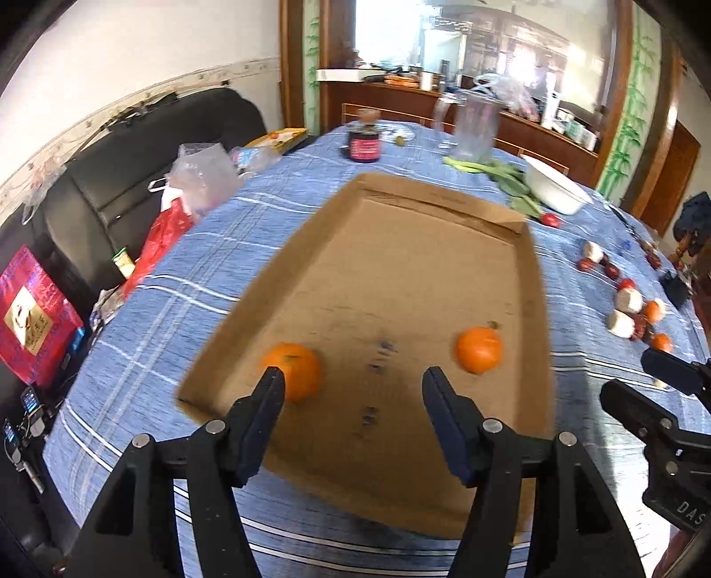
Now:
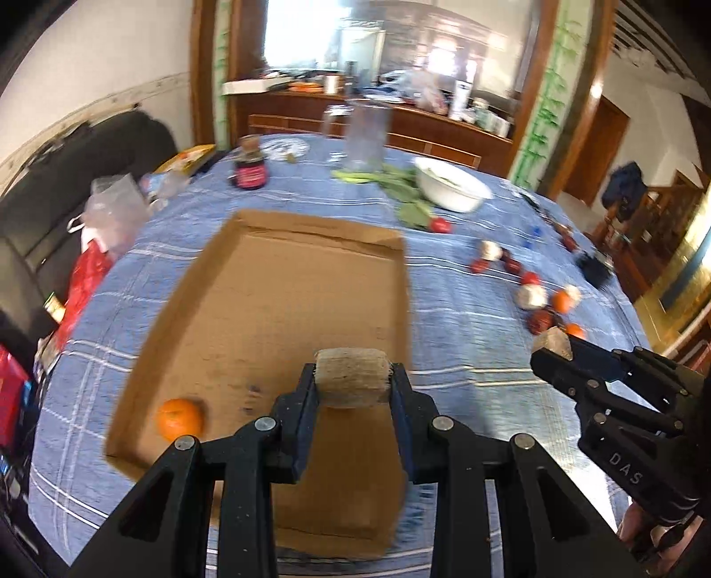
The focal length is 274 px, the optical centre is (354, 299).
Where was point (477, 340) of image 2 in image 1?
[588, 332]
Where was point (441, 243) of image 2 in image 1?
[551, 237]
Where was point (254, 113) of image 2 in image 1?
[347, 101]
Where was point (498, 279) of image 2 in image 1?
[600, 281]
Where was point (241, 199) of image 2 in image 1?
[357, 167]
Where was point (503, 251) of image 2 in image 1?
[603, 255]
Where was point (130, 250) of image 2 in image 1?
[235, 197]
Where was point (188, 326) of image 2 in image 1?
[303, 273]
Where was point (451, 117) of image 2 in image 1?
[543, 125]
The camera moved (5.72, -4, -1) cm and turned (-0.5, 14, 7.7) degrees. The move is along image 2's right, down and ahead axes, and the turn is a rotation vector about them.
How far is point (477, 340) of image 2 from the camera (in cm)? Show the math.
Match in image 1: (588, 332)
Lens distortion: too large to triangulate
Depth ≈ 26.4 cm
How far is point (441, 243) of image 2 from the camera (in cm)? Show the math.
Match in image 1: (551, 237)
Lens distortion: too large to triangulate
Depth ≈ 36.5 cm
